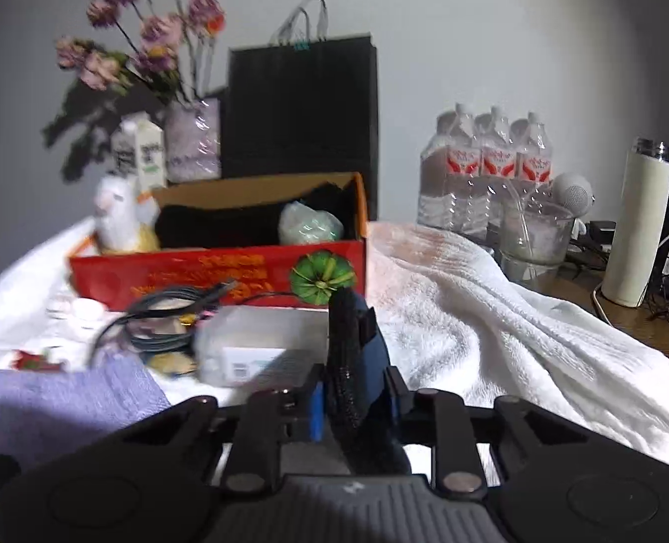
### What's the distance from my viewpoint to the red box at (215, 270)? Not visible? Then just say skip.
Roughly 31.7 centimeters from the viewpoint.

